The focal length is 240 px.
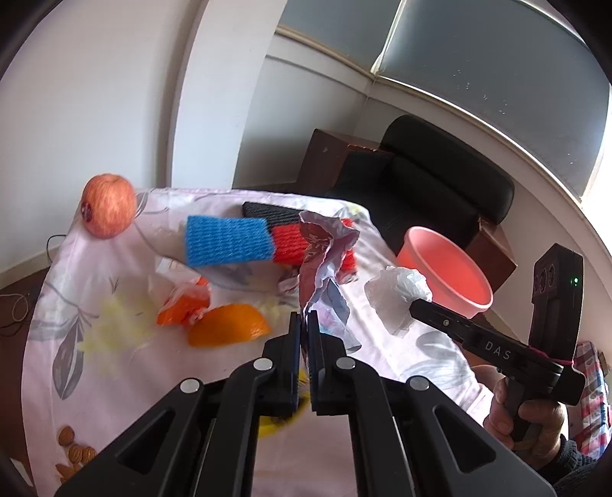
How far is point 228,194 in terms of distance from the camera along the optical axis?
0.355 metres

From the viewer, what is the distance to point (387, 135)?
3.768ft

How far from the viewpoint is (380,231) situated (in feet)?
2.544

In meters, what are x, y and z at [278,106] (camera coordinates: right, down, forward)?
(-0.136, -0.800, 1.045)

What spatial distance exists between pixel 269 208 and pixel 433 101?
4.524ft

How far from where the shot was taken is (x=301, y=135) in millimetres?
1294

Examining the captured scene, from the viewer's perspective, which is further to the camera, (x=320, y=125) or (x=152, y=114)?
(x=320, y=125)

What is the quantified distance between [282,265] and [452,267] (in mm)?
415

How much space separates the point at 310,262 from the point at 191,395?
0.097m

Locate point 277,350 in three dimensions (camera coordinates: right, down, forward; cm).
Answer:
(-1.1, 3.7, 8.9)

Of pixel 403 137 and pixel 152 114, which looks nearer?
pixel 152 114

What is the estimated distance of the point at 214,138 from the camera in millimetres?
732

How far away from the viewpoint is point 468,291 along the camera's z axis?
1.406ft

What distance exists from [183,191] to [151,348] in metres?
0.247

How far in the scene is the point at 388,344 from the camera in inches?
9.90

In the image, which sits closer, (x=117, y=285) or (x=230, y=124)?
(x=117, y=285)

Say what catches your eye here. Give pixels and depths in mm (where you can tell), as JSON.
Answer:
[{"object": "orange peel", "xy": [230, 327], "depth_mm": 189}, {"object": "desk", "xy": [96, 367]}, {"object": "crumpled printed wrapper", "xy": [325, 260], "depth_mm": 132}, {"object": "orange packet", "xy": [184, 306], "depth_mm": 170}, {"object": "apple", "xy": [109, 207], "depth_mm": 197}]

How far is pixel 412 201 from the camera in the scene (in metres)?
1.095
